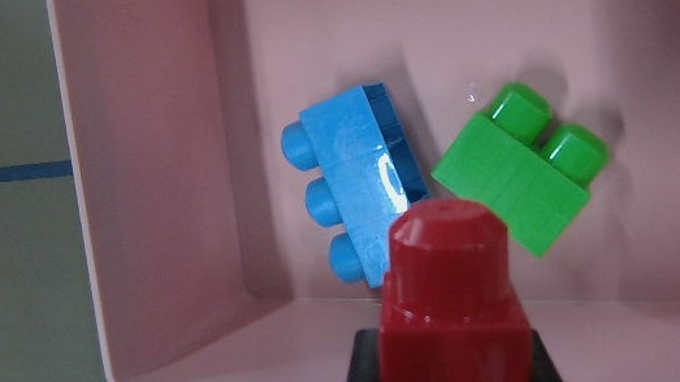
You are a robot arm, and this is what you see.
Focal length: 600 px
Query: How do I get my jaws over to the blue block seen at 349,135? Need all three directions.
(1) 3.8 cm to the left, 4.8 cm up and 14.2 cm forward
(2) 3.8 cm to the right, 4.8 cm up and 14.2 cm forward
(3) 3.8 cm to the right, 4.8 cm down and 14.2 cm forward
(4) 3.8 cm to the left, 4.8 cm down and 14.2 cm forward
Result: 1
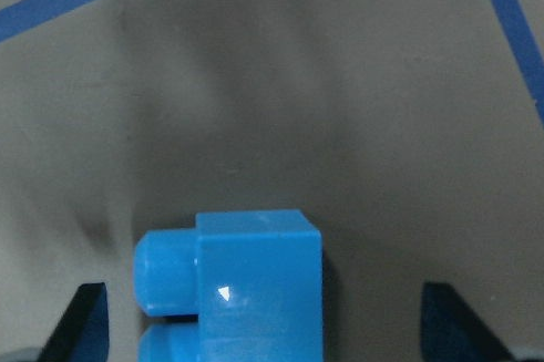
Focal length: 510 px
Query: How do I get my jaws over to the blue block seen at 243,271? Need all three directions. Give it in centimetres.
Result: 0.8 cm to the left, 0.9 cm up and 0.5 cm back
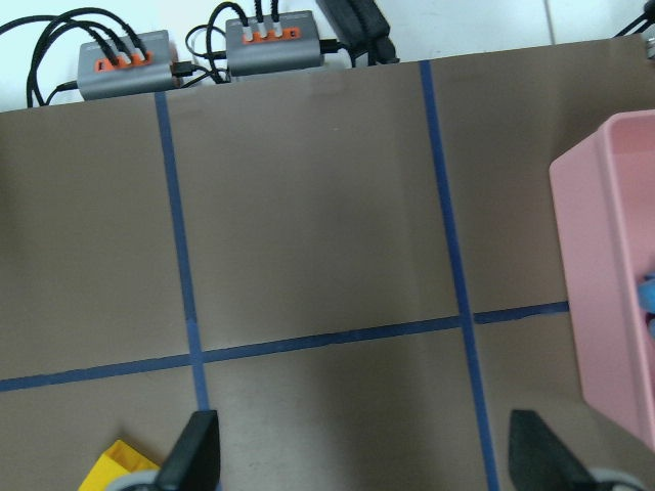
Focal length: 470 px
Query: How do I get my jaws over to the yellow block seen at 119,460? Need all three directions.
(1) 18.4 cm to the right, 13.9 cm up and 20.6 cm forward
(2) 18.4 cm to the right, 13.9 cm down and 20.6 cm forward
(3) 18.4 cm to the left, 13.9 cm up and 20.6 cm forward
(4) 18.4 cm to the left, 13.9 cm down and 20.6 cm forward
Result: 4
